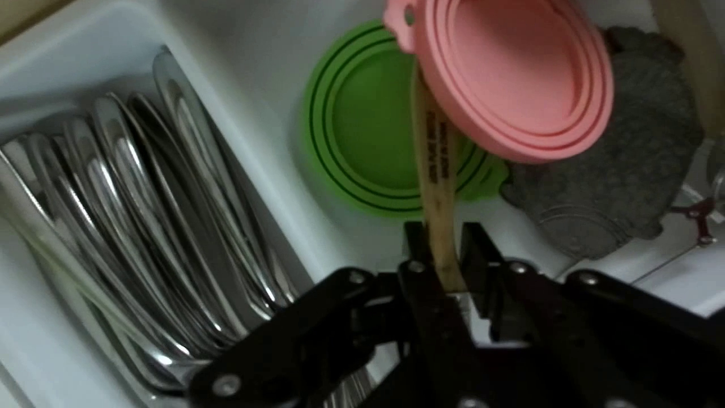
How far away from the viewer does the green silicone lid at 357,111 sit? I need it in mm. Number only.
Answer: 189
